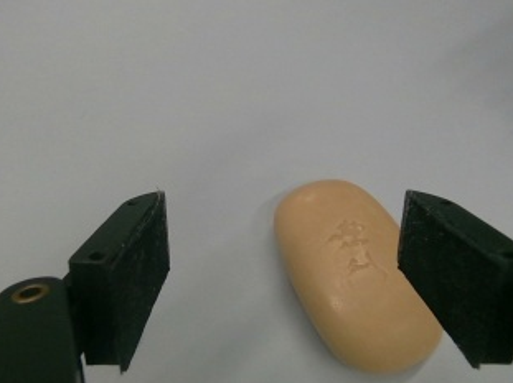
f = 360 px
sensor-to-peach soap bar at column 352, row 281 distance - 148 mm
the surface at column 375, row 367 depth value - 139 mm
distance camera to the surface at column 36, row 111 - 235 mm
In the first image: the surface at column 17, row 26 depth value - 289 mm
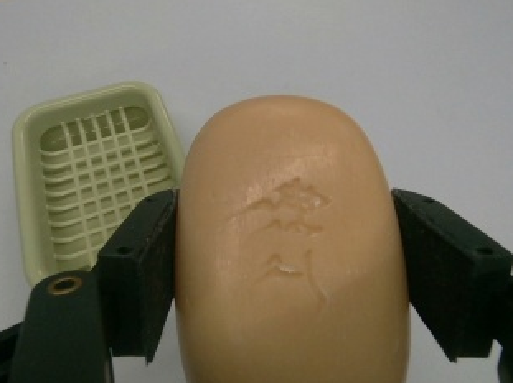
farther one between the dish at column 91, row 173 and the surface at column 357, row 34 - The surface at column 357, row 34
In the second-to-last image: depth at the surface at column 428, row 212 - 86 mm
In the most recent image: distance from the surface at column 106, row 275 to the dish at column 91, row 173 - 153 mm
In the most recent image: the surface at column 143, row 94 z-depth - 214 mm
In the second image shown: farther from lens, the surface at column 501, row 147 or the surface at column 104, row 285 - The surface at column 501, row 147
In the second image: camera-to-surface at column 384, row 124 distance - 250 mm
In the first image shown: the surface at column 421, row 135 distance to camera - 228 mm
